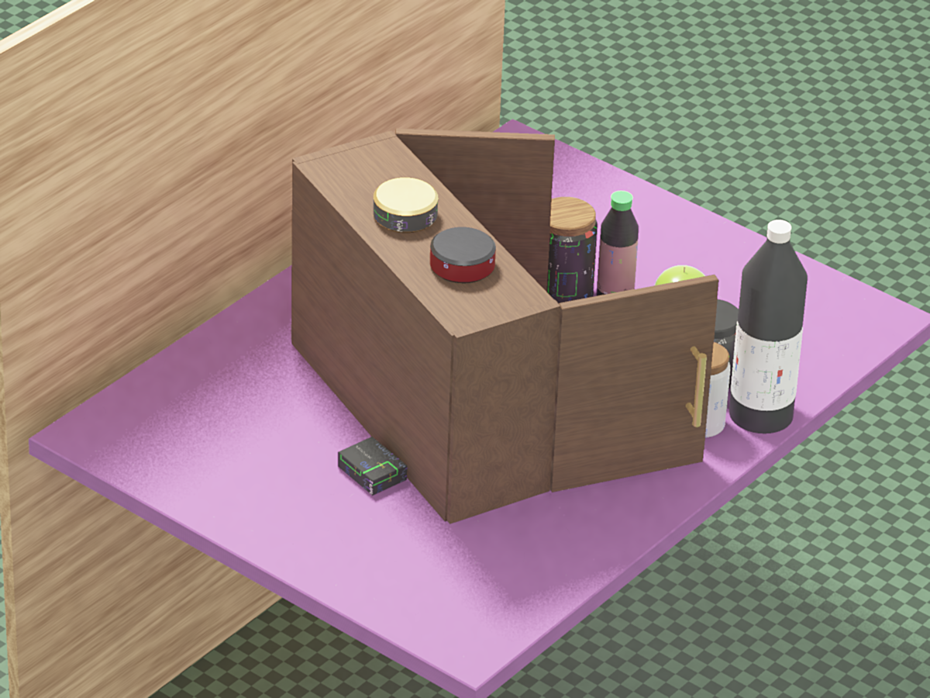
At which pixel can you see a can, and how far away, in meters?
(463, 254), 4.965 meters

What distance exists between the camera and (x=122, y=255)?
523.6 cm

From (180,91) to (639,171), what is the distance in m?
1.854

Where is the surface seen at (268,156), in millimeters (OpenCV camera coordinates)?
(-276, -270, 5419)

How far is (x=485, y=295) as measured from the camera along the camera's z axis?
4.954 metres

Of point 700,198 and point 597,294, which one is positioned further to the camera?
point 700,198

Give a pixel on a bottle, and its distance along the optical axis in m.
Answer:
[769, 335], 5.138 m

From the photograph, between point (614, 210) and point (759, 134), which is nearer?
point (614, 210)

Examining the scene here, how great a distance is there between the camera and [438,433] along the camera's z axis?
500.3cm

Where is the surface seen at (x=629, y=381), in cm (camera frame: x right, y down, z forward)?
(21.5, 4.2, 504.8)

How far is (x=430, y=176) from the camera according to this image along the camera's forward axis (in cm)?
516.8

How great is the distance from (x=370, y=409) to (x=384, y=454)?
0.081 metres

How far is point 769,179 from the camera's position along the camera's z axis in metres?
6.901

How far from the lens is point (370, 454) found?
5132 millimetres

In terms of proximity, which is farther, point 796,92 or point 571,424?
point 796,92

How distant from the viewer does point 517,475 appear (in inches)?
199.76

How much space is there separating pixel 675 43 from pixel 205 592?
193.6 cm

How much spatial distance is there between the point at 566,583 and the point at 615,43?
244.5 centimetres

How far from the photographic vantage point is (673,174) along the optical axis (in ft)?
22.646
